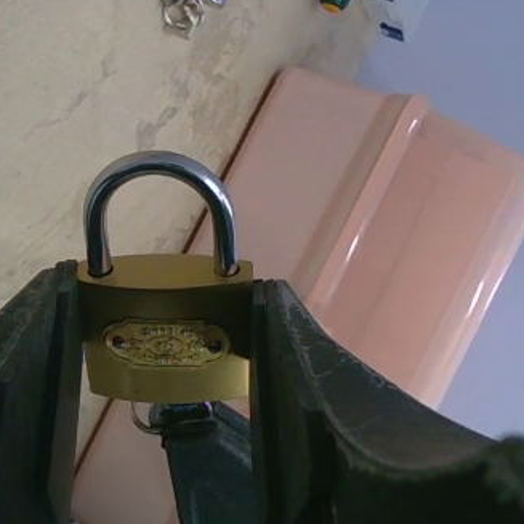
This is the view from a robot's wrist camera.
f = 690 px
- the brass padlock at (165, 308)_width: 3.4 cm
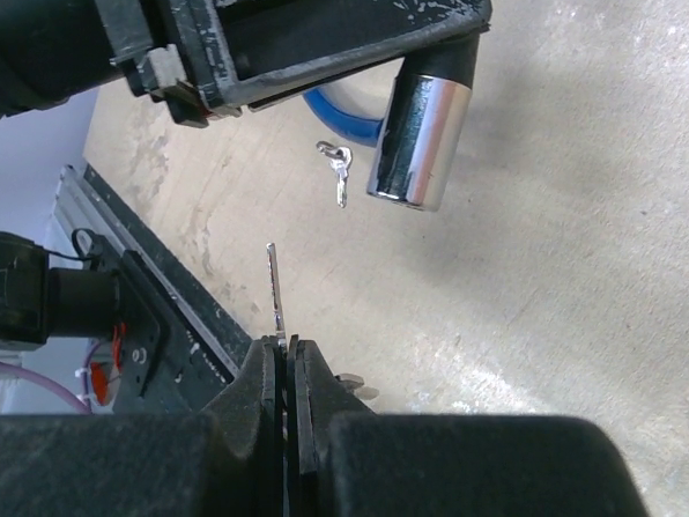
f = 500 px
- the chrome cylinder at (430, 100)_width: 2.3 cm
